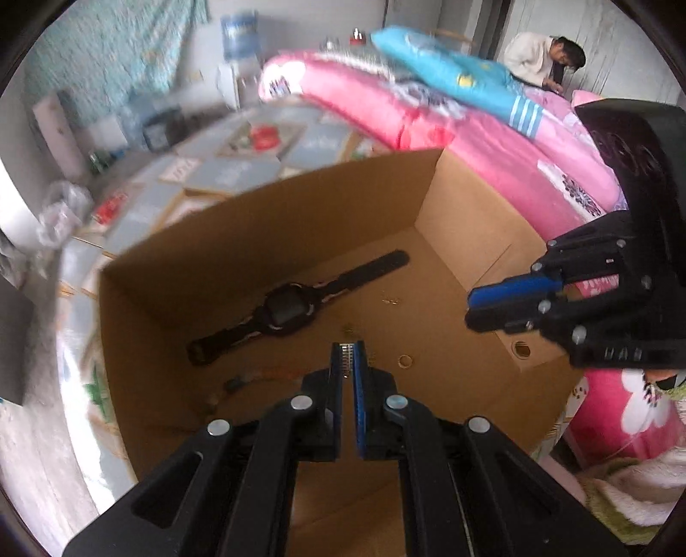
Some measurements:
pixel <239, 215> depth value: 0.165 m
pixel <164, 144> depth value: 1.120 m
pixel <155, 235> depth value: 0.135 m
pixel <534, 149> depth value: 0.426 m
